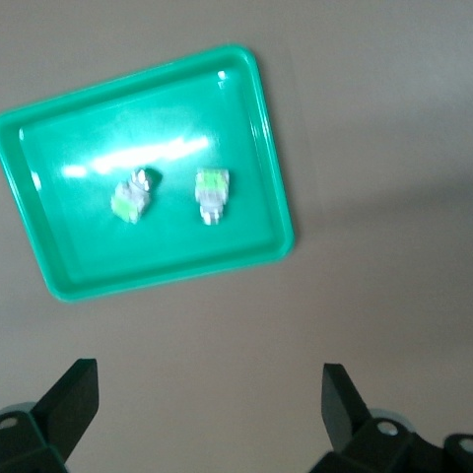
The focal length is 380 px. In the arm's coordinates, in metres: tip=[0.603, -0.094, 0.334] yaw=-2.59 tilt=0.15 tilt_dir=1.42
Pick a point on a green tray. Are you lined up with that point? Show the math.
Green tray: pixel (184, 115)
Going straight down, the gripper lands at: (252, 236)
Error right in the image ≈ -0.080 m
Error up in the image ≈ 0.150 m
Image right, in the arm's axes = (cos(yaw), sin(yaw)) = (cos(-2.59), sin(-2.59)) = (-0.852, -0.524)
Image up, in the arm's axes = (-sin(yaw), cos(yaw)) = (0.524, -0.852)
Move = error right × image right + error up × image up = -0.080 × (-0.852, -0.524) + 0.150 × (0.524, -0.852) = (0.147, -0.086) m
Goal = tip + move = (0.603, -0.094) + (0.147, -0.086) = (0.750, -0.180) m
Distance to move = √(0.147² + (-0.086)²) = 0.170 m
Lined up (within 0.02 m)? 0.170 ≥ 0.02, so no
